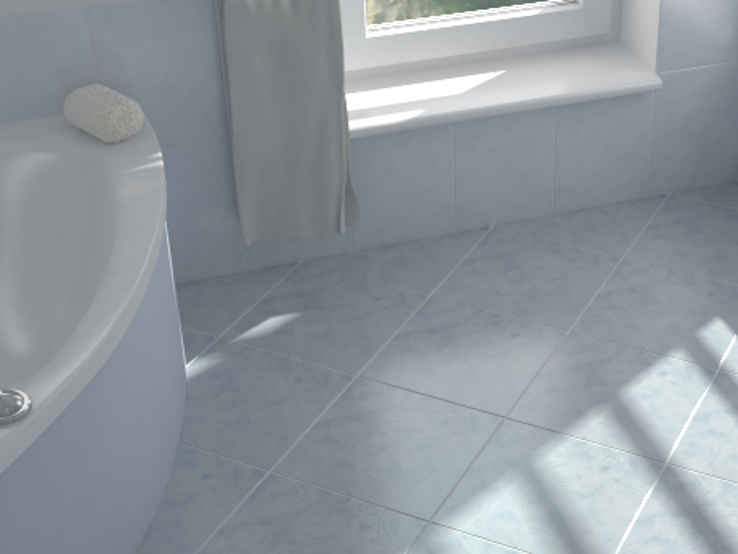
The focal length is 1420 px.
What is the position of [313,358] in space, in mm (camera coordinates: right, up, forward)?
(-113, -171, 2983)

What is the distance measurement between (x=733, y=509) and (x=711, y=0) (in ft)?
4.28

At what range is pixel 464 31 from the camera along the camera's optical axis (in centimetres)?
334

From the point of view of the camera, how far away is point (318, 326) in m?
3.08

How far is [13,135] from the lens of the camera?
2.91 meters

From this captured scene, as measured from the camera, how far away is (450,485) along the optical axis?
2621 millimetres

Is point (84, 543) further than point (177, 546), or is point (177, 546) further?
point (177, 546)

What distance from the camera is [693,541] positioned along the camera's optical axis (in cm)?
246

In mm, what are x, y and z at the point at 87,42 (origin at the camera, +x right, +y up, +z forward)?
(-557, 466, 2915)

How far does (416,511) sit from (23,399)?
0.77m

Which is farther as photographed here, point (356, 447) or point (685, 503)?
point (356, 447)

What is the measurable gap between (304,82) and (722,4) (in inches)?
40.3

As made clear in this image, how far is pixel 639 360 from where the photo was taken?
9.59ft

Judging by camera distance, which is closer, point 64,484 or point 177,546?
point 64,484

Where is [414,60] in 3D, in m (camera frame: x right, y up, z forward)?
(0.11, 0.51, 3.35)

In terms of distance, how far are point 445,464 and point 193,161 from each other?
2.97 ft

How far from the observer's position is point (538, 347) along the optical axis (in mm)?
2979

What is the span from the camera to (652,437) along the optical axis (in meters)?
2.71

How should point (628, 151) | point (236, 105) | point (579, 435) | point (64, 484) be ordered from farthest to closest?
point (628, 151) → point (236, 105) → point (579, 435) → point (64, 484)

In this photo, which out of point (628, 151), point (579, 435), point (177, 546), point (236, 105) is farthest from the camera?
point (628, 151)

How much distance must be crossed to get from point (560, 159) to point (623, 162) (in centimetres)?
17

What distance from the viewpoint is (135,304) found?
94.9 inches

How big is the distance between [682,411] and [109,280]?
1.13 m
